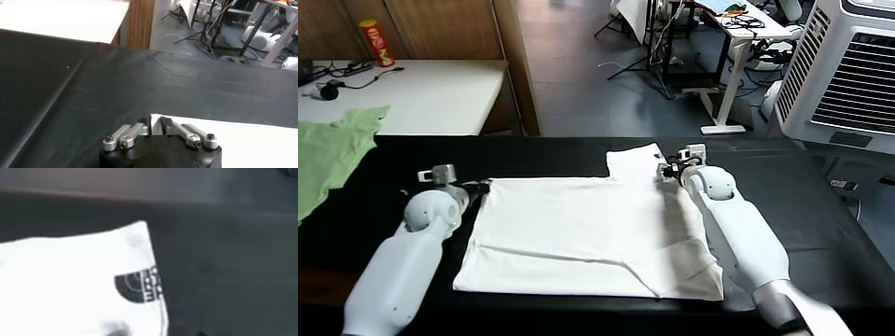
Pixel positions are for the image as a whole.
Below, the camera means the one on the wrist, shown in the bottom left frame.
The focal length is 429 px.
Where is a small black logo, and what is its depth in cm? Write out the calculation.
Pixel: (139, 284)
Edge pixels: (119, 291), (161, 282)
Size in pixels = √((161 − 119)² + (291 − 282)²) = 43 px
Actual size ≈ 2.6 cm
Depth = focal length × actual size ÷ size in pixels = 429 × 2.6 ÷ 43 = 25.9 cm
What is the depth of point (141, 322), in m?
0.237
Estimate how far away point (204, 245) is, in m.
0.284
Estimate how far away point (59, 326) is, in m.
0.235
